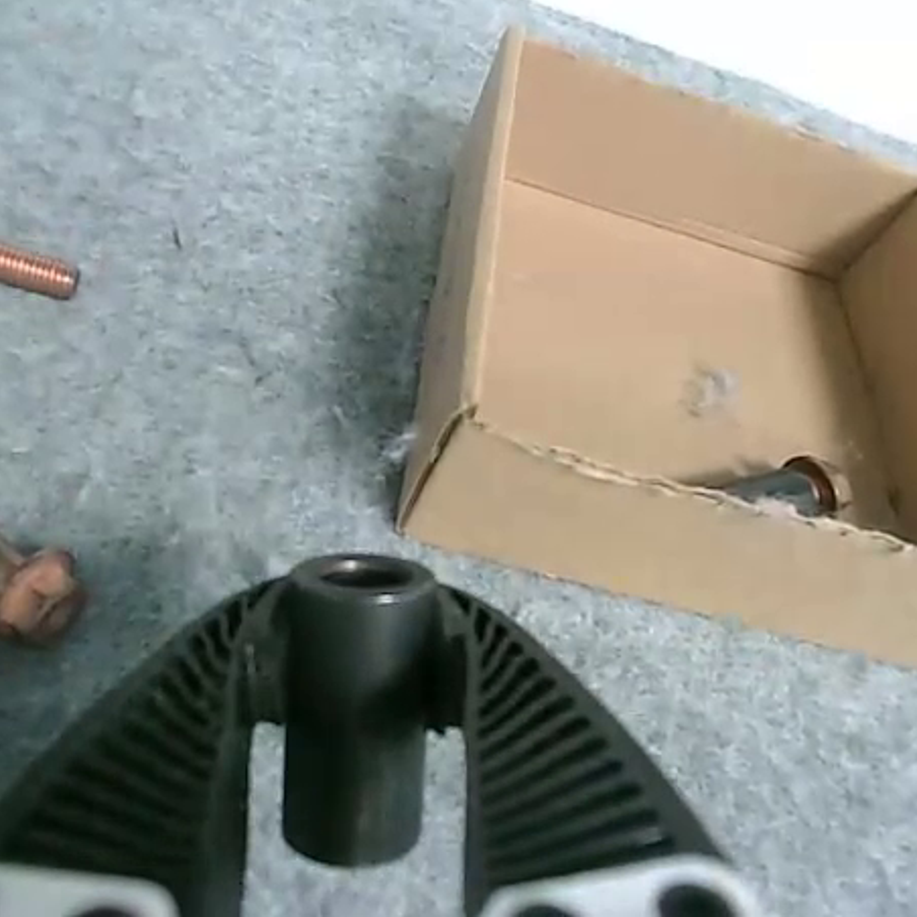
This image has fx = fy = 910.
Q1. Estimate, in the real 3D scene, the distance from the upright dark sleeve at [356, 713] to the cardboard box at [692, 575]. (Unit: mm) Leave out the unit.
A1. 128

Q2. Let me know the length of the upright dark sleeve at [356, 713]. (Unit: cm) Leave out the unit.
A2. 3.7

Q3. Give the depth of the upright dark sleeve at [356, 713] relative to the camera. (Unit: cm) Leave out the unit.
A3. 10.6

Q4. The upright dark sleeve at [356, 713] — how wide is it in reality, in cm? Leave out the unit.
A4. 1.9

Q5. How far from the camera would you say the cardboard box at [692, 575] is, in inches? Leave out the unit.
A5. 8.3

